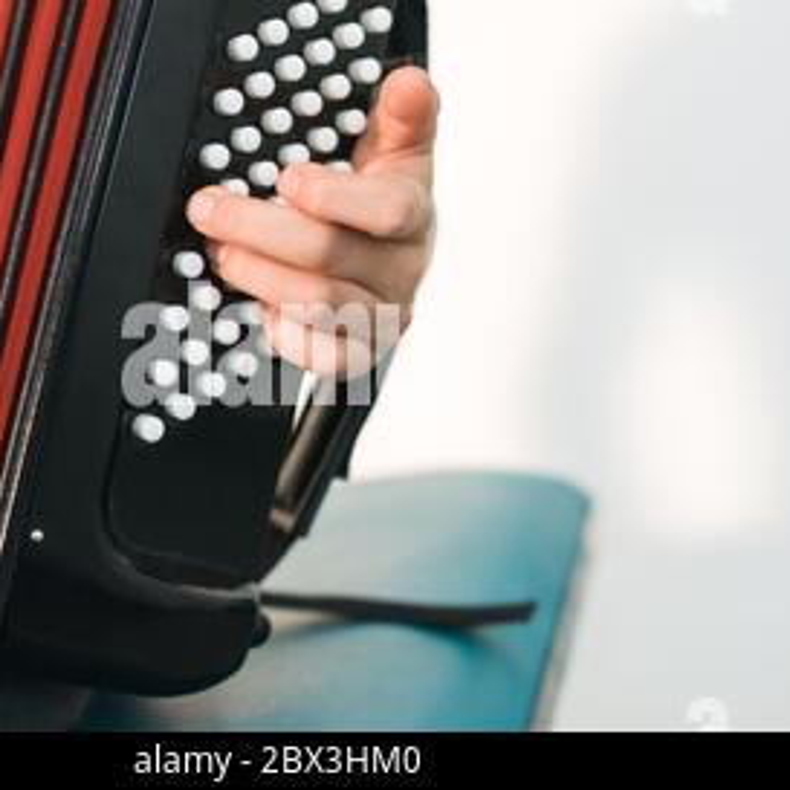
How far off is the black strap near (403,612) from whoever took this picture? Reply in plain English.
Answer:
The distance from the camera to the black strap near (403,612) is 1150 millimetres.
